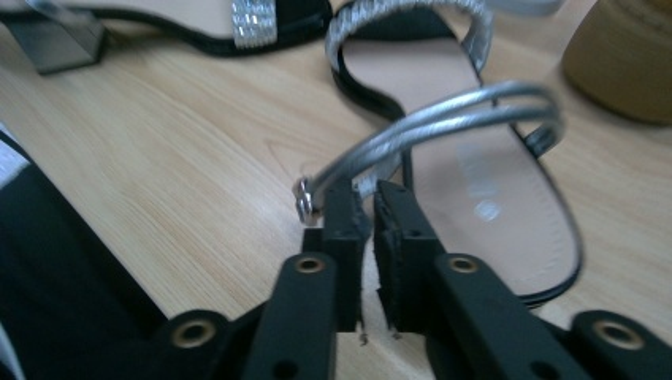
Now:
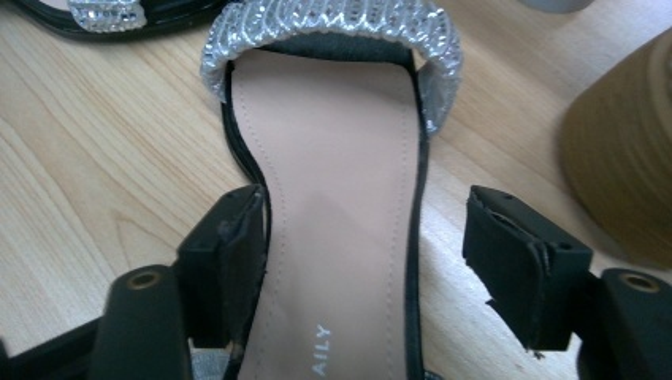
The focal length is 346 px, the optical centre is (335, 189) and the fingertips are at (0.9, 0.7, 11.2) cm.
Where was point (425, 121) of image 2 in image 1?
[474, 62]
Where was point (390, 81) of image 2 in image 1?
[444, 45]
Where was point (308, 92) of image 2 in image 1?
[393, 56]
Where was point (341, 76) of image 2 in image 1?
[412, 47]
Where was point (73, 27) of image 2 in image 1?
[228, 46]
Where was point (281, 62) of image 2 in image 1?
[371, 43]
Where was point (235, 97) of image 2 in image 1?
[347, 63]
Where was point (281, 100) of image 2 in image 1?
[377, 61]
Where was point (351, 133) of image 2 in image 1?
[428, 71]
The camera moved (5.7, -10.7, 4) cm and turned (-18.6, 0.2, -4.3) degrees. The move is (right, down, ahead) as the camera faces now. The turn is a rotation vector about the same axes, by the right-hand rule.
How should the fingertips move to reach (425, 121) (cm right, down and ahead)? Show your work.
Match in image 1: (474, 62)
Lens distortion: small
With the camera's turn undone = (474, 62) rotated by (18.6, -0.2, 4.3) degrees = (515, -74)
Shift in y = -74 - 121 = -195 px
Pixels from centre = -74 - 189 = -263 px
Depth = (focal length · move down - pixels from centre · move ahead) / shift = (346 · (-10.7) - (-263) · 4) / (-195) = (-3702.2 - (-1052)) / (-195) = -2650.2 / (-195) = 13.6 cm
Right of the camera = (x - centre x) · depth / focal length = (425 - 335) · 13.6 / 346 = 3.5 cm
Down from the camera = (y - centre y) · depth / focal length = (121 - 189) · 13.6 / 346 = -2.7 cm
Offset = (right, down, depth) - fingertips = (3.5, -2.7, 13.6) - (0.9, 0.7, 11.2) = (2.6, -3.4, 2.4) cm
Between the fingers? no
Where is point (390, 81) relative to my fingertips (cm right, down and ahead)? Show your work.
Match in image 1: (444, 45)
Lens distortion: small
With the camera's turn undone = (444, 45) rotated by (18.6, -0.2, 4.3) degrees = (484, -102)
Shift in y = -102 - 81 = -183 px
Pixels from centre = -102 - 189 = -291 px
Depth = (focal length · move down - pixels from centre · move ahead) / shift = (346 · (-10.7) - (-291) · 4) / (-183) = (-3702.2 - (-1164)) / (-183) = -2538.2 / (-183) = 13.9 cm
Right of the camera = (x - centre x) · depth / focal length = (390 - 335) · 13.9 / 346 = 2.2 cm
Down from the camera = (y - centre y) · depth / focal length = (81 - 189) · 13.9 / 346 = -4.3 cm
Offset = (right, down, depth) - fingertips = (2.2, -4.3, 13.9) - (0.9, 0.7, 11.2) = (1.3, -5.0, 2.7) cm
Between the fingers? no
